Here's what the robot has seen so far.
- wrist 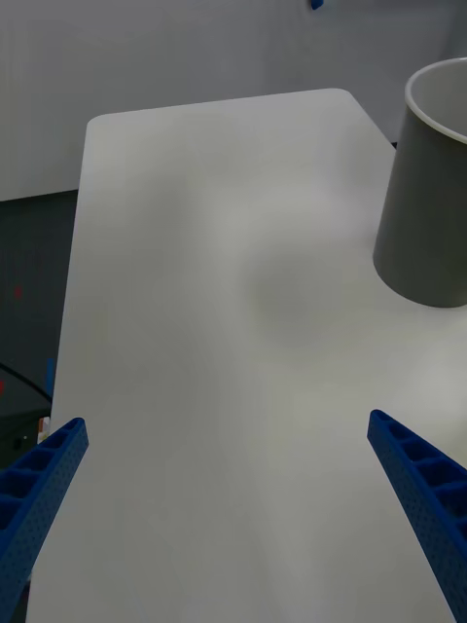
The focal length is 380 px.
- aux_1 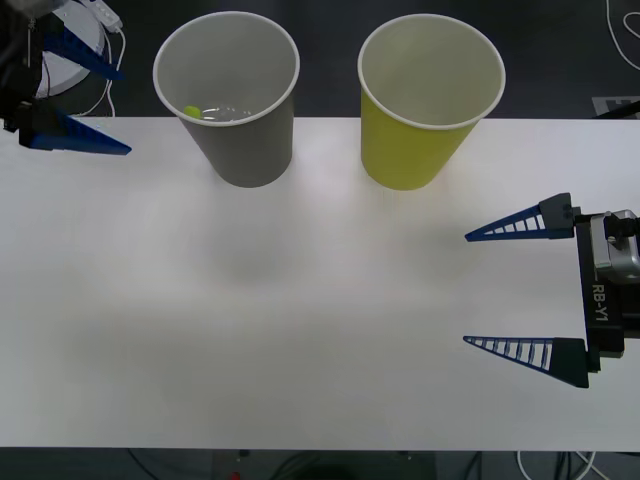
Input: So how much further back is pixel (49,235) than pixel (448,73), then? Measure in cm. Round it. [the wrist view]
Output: 121
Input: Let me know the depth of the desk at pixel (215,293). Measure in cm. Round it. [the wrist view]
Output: 53
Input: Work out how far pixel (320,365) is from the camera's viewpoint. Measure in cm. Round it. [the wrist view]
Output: 47
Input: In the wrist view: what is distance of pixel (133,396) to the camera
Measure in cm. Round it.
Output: 43
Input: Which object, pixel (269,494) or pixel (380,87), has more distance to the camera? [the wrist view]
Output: pixel (380,87)
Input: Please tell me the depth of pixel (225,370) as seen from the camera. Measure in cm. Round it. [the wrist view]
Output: 46
